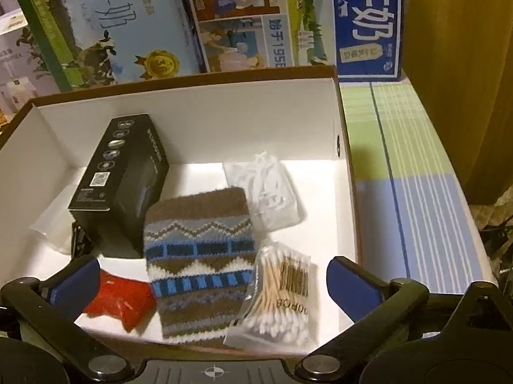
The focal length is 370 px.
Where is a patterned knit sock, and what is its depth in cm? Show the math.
Pixel: (199, 243)
Edge pixels: (149, 279), (254, 261)
Size in pixels = sqrt((254 - 149)^2 + (279 - 261)^2) = 107 px
Physical size: about 8.6 cm
Depth = focal length * physical size / size in pixels = 370 * 8.6 / 107 = 29.7 cm
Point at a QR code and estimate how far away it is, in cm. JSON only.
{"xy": [99, 179], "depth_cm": 31.7}
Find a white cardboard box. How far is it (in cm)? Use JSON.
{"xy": [210, 119], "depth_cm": 36.9}
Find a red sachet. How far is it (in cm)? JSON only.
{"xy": [126, 300], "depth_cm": 29.2}
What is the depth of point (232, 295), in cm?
27.2
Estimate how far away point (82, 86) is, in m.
0.499
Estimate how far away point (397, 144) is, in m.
0.381
